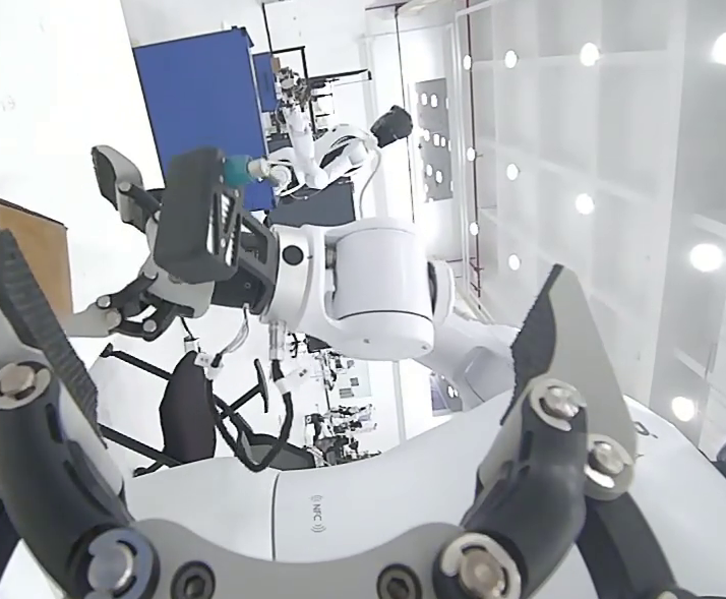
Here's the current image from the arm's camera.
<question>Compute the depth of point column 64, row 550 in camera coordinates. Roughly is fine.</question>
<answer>Roughly 6 cm from the viewpoint.</answer>
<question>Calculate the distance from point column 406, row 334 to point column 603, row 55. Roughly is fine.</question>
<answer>Around 661 cm.</answer>
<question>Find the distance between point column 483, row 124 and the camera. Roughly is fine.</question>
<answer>I'd estimate 745 cm.</answer>
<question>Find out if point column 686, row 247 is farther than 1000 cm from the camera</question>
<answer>No</answer>
